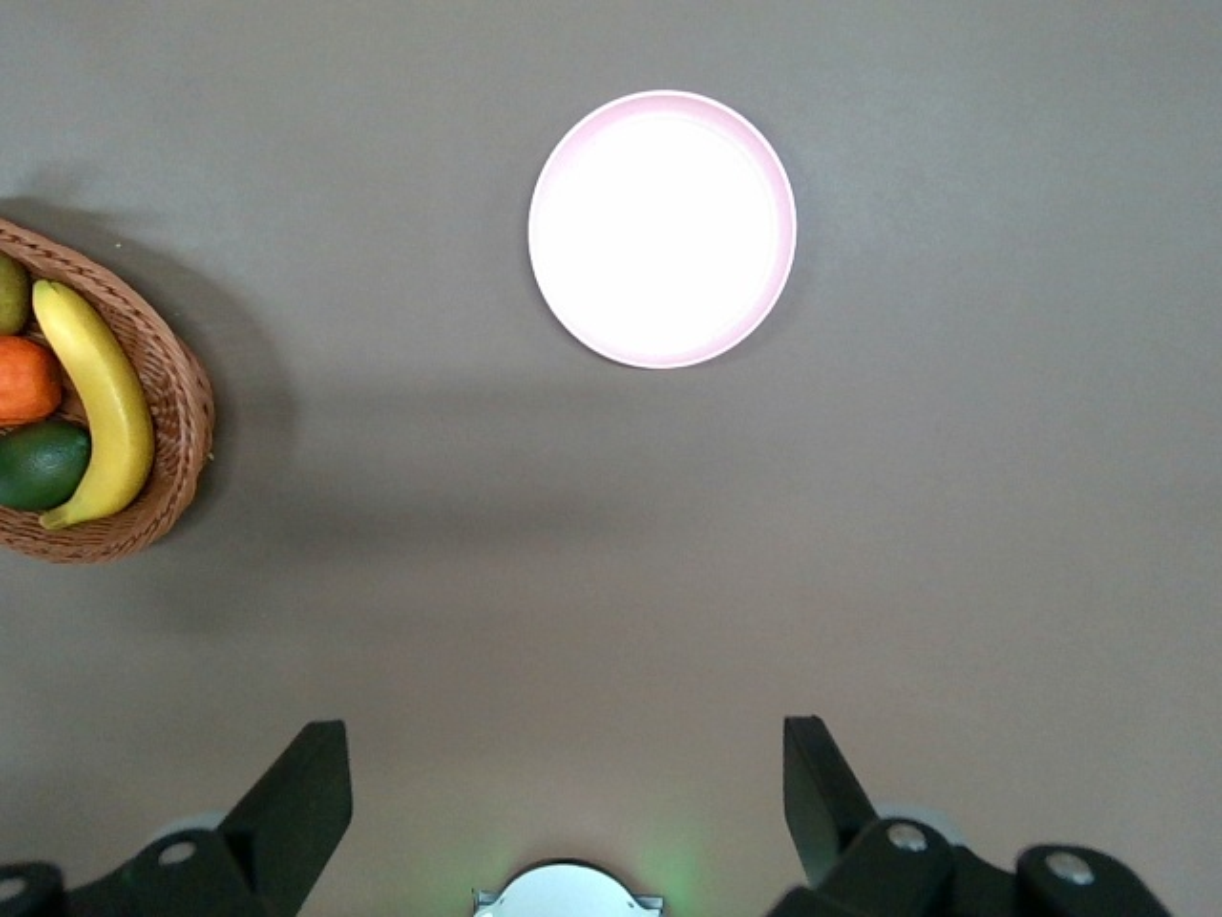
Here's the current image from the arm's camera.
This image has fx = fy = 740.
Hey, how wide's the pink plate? 19.6 cm
